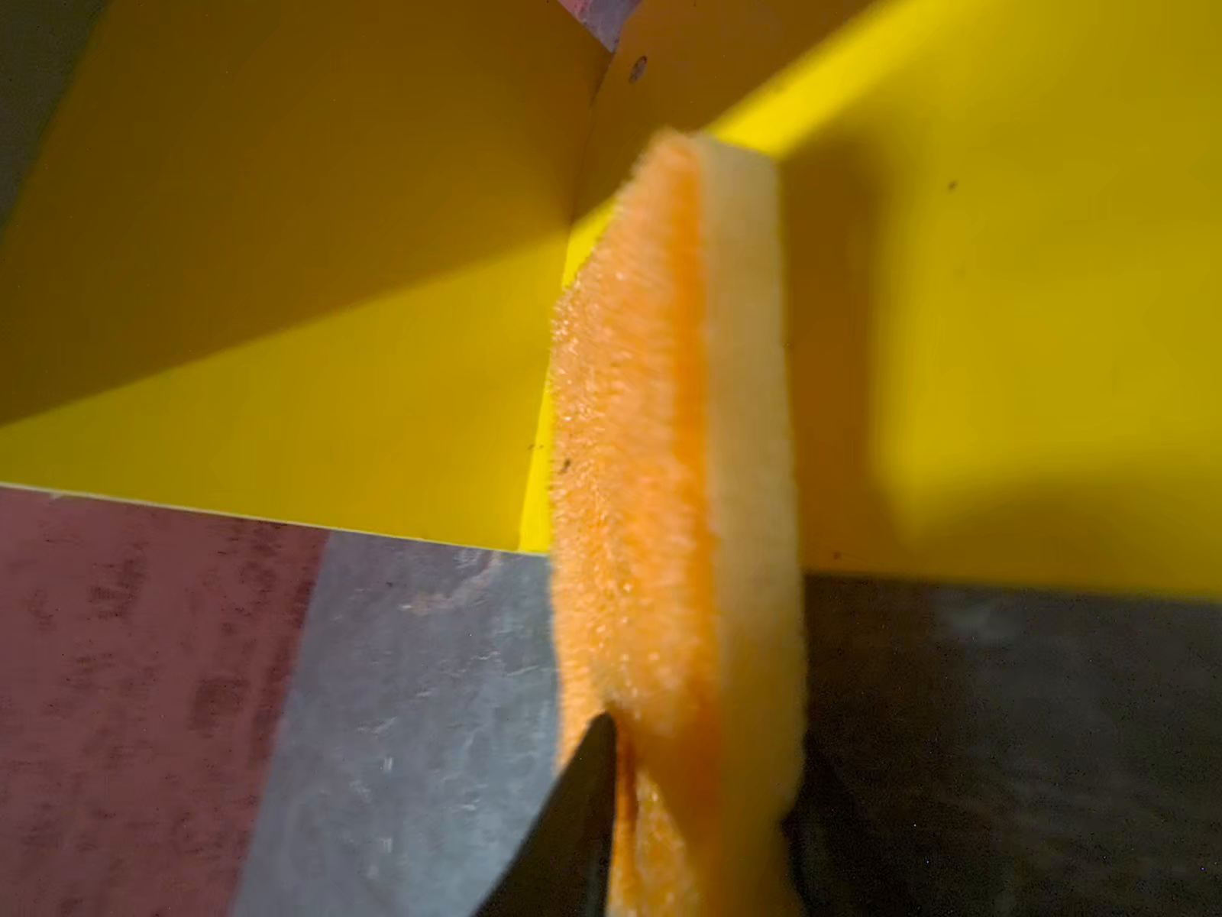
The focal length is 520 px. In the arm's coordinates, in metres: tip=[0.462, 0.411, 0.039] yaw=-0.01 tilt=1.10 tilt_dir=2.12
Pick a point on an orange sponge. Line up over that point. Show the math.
Orange sponge: at (678, 606)
Spot straight below the gripper: (724, 734)
Error right in the image ≈ 0.016 m, ignoring height (the point only appears left of the landing spot because of the viewpoint)
Error up in the image ≈ 0.019 m
Image right, in the arm's axes = (cos(yaw), sin(yaw)) = (cos(-0.01), sin(-0.01)) = (1.000, -0.010)
Image up, in the arm's axes = (-sin(yaw), cos(yaw)) = (0.010, 1.000)
Move = error right · image right + error up · image up = 0.016 · (1.000, -0.010) + 0.019 · (0.010, 1.000) = (0.016, 0.019) m
Goal = tip + move = (0.462, 0.411) + (0.016, 0.019) = (0.478, 0.430) m
Distance to move = √(0.016² + 0.019²) = 0.025 m
Lined up before moving (within 0.02 m)? 0.025 ≥ 0.02, so no
